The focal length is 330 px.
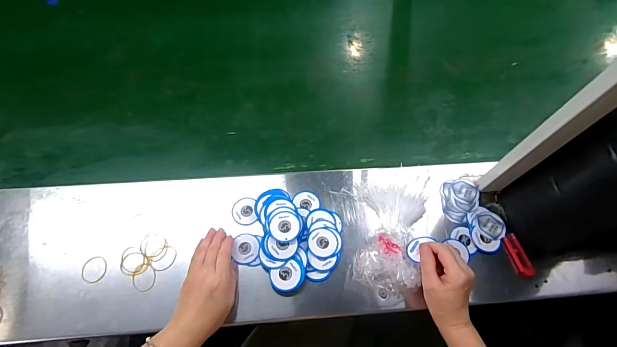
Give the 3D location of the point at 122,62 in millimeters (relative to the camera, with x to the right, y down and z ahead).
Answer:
(-400, -239, 712)

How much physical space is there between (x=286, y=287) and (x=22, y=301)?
0.381m

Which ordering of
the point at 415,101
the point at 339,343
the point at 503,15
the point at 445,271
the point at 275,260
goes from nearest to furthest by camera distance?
the point at 445,271
the point at 275,260
the point at 339,343
the point at 415,101
the point at 503,15

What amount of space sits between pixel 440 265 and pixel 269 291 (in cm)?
24.5

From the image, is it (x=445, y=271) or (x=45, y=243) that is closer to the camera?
(x=445, y=271)

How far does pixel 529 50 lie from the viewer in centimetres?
74.0

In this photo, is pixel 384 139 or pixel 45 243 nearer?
pixel 45 243

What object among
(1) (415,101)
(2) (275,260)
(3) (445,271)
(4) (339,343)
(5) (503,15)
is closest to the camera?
(3) (445,271)

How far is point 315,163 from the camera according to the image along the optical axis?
61.2 cm

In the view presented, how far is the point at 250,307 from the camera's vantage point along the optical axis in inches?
18.67

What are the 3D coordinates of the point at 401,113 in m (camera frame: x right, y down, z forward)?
(0.188, -0.120, 0.666)

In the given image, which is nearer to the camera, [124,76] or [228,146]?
[228,146]

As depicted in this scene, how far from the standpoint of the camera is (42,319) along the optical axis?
465 mm

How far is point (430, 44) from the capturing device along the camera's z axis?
748 millimetres

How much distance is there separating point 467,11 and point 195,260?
0.827 m

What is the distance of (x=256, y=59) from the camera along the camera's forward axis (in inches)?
28.16

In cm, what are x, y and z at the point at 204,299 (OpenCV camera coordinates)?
(-13.7, 16.5, 43.5)

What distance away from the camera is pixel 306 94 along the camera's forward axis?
2.224ft

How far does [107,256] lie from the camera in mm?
498

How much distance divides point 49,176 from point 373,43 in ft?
2.250

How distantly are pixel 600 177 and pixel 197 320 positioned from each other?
538 millimetres

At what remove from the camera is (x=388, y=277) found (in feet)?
1.594

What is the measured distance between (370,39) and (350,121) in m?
0.232
